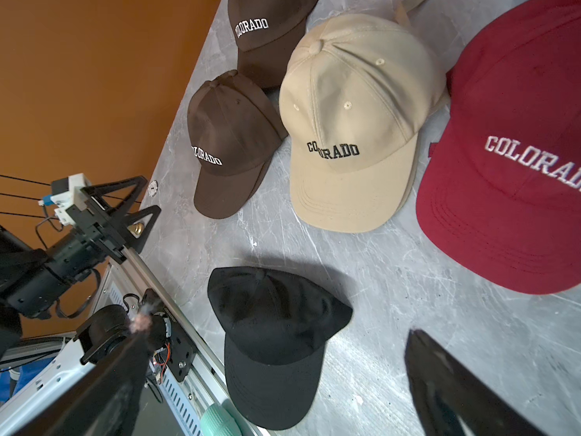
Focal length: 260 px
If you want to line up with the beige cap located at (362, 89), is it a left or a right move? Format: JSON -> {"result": "right"}
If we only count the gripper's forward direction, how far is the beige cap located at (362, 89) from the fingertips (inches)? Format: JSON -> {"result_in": 9.7}
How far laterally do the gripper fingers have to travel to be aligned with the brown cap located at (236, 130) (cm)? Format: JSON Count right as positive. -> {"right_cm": -6.6}
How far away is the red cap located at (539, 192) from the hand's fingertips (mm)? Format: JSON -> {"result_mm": 261}
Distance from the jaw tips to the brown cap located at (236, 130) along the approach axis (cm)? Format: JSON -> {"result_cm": 35.0}
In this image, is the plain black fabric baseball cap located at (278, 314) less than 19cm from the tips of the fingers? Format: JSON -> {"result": false}
